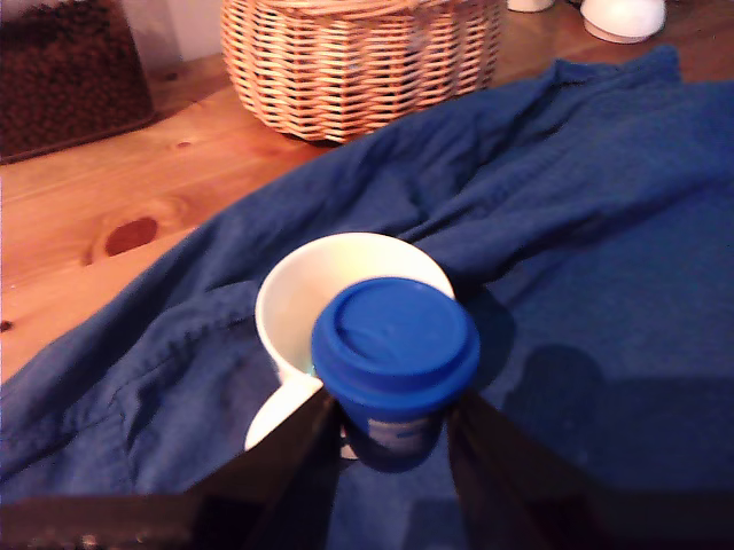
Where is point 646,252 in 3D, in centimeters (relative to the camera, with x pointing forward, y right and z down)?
(33.4, 17.7, -1.7)

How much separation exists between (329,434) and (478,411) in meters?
0.031

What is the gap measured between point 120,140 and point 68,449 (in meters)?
0.266

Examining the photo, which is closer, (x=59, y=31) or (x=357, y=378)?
(x=357, y=378)

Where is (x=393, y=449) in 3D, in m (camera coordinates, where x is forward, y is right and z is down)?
(0.115, 0.005, 0.038)

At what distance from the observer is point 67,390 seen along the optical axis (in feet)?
0.834

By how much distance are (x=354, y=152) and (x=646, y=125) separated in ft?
0.641

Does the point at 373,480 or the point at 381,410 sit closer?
the point at 381,410

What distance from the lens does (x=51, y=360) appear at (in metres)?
0.254

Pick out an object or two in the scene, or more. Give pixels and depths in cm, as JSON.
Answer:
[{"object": "dark blue capsule", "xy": [396, 345], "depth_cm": 10.3}]

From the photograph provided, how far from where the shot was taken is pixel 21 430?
241 mm

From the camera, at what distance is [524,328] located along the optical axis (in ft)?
0.970

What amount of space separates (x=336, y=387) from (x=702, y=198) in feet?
1.148

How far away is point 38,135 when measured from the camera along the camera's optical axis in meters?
0.397

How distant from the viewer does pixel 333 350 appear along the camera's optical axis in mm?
100

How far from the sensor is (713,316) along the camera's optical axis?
0.301 metres

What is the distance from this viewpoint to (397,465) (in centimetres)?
12.4

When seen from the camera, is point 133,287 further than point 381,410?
Yes
